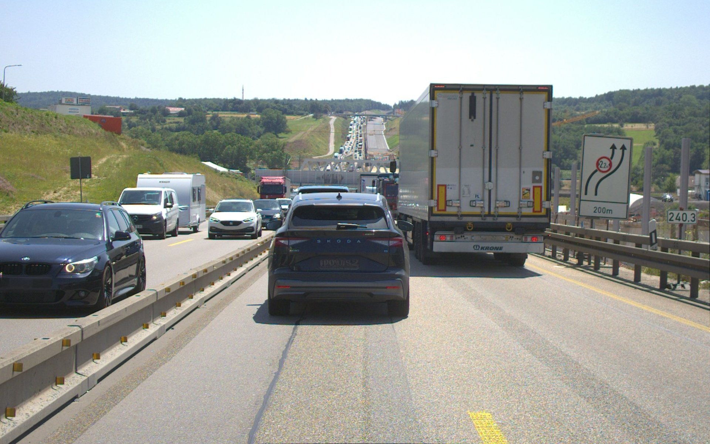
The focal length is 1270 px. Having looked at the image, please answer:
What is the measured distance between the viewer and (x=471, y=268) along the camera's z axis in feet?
93.1

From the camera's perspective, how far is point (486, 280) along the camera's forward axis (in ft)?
79.8

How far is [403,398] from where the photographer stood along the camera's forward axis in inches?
385

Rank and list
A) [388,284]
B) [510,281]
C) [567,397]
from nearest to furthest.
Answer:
[567,397], [388,284], [510,281]

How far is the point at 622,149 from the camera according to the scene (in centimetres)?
3057

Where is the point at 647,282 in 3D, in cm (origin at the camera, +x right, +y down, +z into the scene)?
(564, 124, 2423)

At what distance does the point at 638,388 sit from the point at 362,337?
4.18 metres

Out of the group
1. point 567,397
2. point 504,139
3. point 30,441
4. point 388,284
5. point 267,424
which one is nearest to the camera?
point 30,441

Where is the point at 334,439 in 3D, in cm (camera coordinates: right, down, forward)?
(-12, 140, 803)

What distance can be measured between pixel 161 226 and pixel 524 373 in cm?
3540

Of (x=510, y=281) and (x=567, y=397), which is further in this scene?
(x=510, y=281)

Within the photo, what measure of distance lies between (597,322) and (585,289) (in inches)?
239

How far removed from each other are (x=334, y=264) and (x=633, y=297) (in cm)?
698

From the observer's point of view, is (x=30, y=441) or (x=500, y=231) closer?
(x=30, y=441)

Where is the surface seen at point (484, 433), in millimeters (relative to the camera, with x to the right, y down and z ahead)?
(858, 1394, 8231)

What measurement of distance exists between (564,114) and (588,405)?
17208 millimetres

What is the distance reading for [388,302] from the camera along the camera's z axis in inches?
605

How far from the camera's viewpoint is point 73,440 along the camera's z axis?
7.96 metres

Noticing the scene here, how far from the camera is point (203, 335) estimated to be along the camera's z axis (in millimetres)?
14095

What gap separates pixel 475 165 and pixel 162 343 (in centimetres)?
1420

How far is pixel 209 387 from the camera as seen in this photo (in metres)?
10.3

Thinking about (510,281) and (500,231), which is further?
(500,231)

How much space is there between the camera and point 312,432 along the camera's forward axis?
27.2ft
